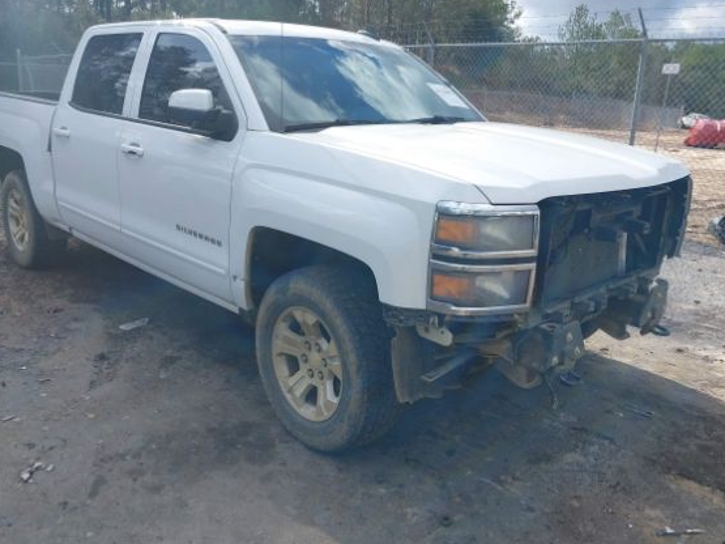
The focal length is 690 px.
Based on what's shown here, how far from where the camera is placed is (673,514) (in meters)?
3.04

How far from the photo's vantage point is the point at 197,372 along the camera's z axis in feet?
14.2

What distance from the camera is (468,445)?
355 centimetres

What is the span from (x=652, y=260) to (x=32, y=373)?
3.66 meters

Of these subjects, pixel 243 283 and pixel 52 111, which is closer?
pixel 243 283

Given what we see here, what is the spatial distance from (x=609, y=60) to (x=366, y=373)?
16.5m

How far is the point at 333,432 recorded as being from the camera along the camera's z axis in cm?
325

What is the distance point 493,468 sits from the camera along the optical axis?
3.34 m

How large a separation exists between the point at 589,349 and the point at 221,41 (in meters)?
3.15

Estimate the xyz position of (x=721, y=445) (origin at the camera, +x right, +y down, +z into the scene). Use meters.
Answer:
(1.88, 0.91, 3.63)

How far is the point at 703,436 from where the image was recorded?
3715 millimetres

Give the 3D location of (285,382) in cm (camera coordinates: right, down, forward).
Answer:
(-39, 56, 353)

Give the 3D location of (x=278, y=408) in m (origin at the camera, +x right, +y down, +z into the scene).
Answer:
(-0.43, 0.70, 3.56)

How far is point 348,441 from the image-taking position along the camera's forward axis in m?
3.21

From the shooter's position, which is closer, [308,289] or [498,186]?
[498,186]

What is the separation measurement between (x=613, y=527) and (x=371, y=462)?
111 centimetres

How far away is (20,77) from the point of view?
54.6 ft

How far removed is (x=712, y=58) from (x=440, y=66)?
284 inches

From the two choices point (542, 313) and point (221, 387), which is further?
point (221, 387)

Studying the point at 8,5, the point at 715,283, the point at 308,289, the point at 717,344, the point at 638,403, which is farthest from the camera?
the point at 8,5

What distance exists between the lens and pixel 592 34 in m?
30.9

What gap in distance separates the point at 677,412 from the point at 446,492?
1644 mm

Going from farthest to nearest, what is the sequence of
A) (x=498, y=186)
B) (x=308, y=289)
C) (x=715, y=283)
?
(x=715, y=283) → (x=308, y=289) → (x=498, y=186)
